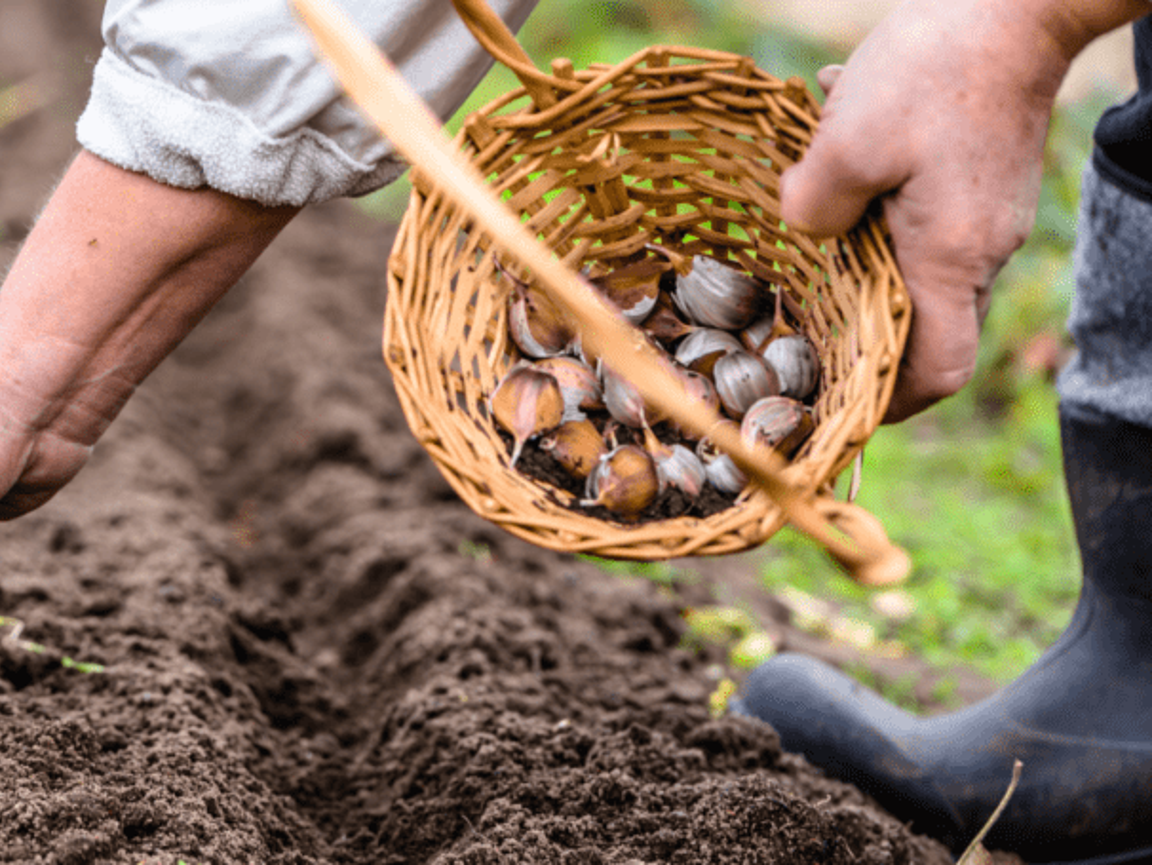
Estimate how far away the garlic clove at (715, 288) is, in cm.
215.5
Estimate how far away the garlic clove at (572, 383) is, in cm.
215.7
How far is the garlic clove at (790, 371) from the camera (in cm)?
212.6
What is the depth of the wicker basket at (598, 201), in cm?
211.0
